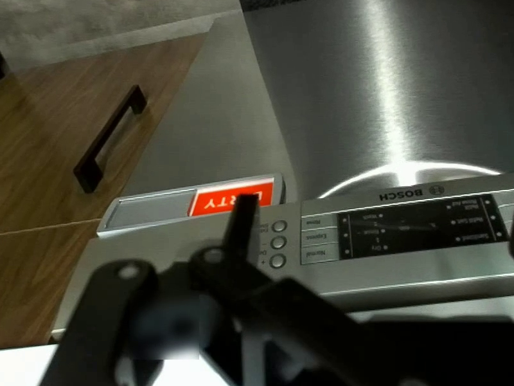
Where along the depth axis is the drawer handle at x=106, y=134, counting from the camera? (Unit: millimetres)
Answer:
About 604 mm from the camera.
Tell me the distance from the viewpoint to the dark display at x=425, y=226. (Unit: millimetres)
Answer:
Close to 355 mm.
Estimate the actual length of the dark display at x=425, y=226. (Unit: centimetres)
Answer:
My estimate is 12.1 cm.
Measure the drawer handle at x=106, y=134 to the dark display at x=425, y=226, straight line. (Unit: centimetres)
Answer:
Best guess: 43.0 cm.
